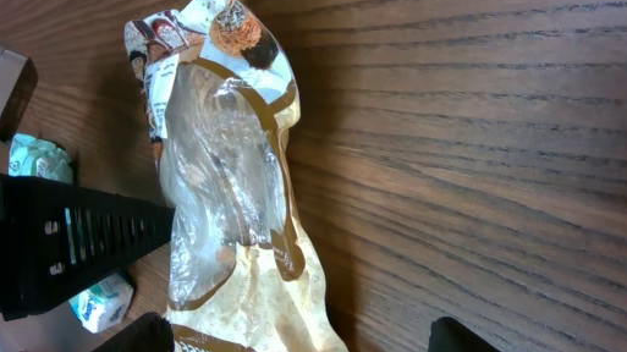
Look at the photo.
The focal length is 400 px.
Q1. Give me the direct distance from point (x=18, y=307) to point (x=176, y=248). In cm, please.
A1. 7.4cm

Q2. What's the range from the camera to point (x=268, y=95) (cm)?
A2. 14.3cm

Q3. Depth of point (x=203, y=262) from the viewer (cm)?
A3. 19.2cm

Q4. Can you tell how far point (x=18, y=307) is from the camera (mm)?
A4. 178mm

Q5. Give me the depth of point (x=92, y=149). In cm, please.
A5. 29.6cm

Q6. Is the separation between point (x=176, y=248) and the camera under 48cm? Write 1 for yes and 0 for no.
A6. 1

